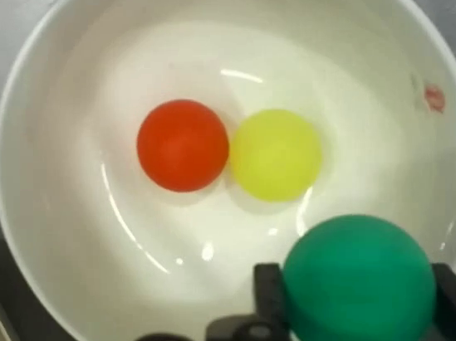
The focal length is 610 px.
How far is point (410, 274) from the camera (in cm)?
15.3
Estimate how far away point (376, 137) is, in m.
0.266
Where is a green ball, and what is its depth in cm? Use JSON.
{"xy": [358, 288], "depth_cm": 15.1}
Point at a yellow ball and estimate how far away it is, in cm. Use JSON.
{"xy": [276, 154], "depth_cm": 25.2}
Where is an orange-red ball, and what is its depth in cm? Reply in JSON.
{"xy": [183, 145], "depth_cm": 25.2}
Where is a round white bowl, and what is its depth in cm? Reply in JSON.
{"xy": [365, 82], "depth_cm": 25.5}
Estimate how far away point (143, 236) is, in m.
0.288
